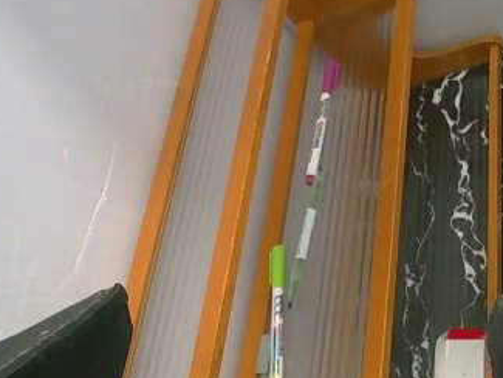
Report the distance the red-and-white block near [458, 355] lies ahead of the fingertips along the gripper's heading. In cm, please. 19.1 centimetres
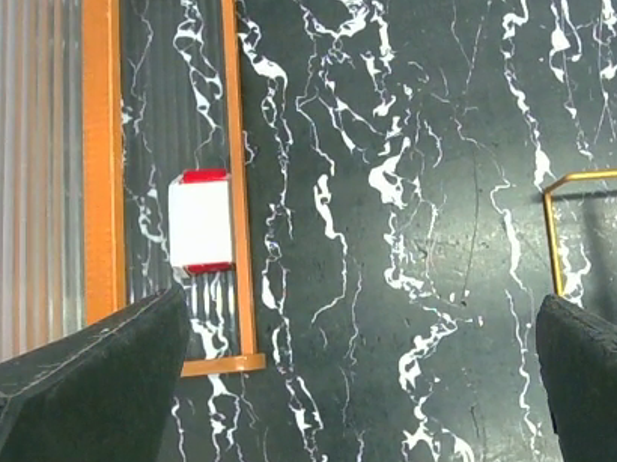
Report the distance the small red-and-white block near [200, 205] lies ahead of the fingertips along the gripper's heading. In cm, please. 22.9 centimetres
